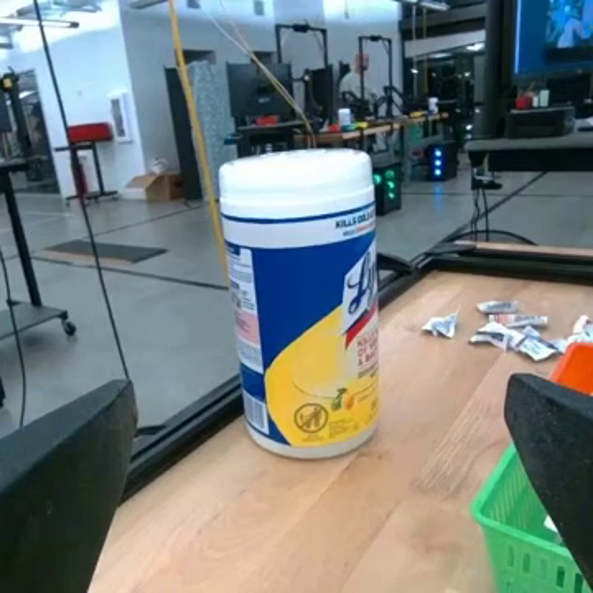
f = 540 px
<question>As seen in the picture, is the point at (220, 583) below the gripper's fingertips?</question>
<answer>yes</answer>
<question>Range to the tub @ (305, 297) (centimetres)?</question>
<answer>about 32.9 cm</answer>
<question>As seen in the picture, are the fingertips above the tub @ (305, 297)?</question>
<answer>no</answer>
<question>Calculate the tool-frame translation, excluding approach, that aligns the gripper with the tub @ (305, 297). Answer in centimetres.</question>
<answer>right by 1.2 cm / down by 5.4 cm</answer>
